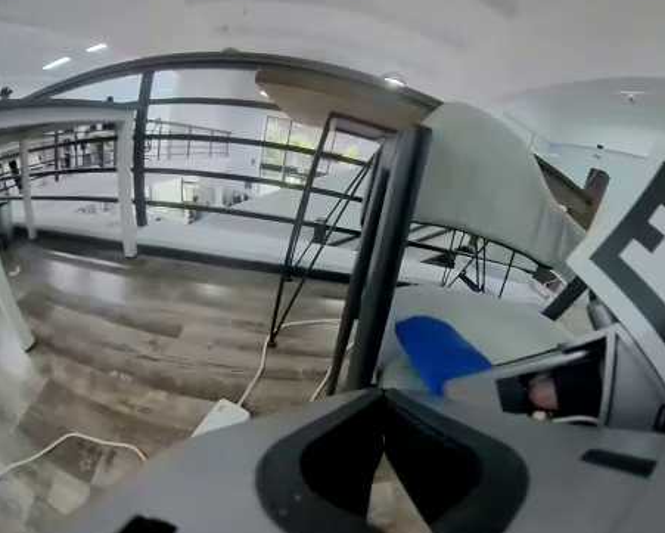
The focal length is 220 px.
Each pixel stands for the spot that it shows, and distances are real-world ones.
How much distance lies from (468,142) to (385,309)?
1.336ft

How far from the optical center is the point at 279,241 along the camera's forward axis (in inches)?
50.26

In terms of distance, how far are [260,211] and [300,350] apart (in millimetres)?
808

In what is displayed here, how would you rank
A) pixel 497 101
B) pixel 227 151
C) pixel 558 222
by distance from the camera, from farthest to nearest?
pixel 497 101 > pixel 227 151 > pixel 558 222

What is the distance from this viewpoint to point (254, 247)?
1.186 metres

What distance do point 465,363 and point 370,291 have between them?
3.42 inches

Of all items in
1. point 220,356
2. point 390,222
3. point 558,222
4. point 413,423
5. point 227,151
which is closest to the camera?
point 413,423

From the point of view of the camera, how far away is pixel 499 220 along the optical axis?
1.313 feet

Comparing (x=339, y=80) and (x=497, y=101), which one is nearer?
(x=339, y=80)

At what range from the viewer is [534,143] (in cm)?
281.6

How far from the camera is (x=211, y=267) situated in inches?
43.04

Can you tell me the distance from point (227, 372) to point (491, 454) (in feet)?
2.366

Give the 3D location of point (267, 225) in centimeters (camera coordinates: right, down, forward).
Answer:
(-36.4, -23.0, 125.1)

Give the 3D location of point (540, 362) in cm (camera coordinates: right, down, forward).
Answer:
(8.9, 4.2, 6.6)

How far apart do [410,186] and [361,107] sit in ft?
1.254

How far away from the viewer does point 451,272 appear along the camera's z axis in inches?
45.80

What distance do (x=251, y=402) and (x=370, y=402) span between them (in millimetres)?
595

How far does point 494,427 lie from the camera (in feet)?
0.169

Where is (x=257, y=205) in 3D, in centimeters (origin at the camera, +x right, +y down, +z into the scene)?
(-41.2, -32.8, 120.4)

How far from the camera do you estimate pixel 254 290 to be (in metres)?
1.001

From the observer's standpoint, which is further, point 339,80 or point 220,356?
point 220,356

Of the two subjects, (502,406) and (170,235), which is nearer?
(502,406)

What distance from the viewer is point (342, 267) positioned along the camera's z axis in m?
1.171
